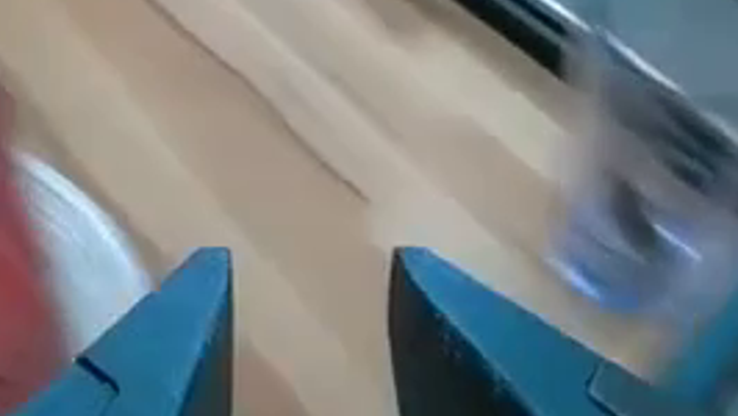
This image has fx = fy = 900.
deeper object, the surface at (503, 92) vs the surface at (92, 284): The surface at (503, 92)
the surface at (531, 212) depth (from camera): 472 millimeters
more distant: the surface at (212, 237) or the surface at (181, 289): The surface at (212, 237)
